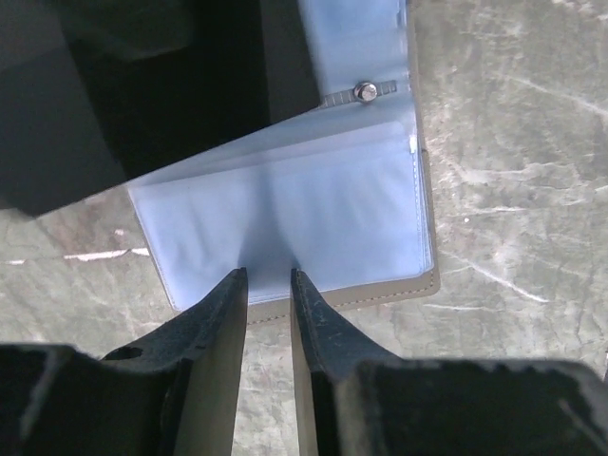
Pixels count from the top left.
The z-distance from the camera to the wallet at 359,218 is 14.3 centimeters.
The distance between the lens and pixel 576,28 is 13.2 centimeters.
Measured from the camera, the table at 540,142 is 14.5 centimeters away.
Pixel 263,25 has a depth from the camera of 8.0 centimeters.
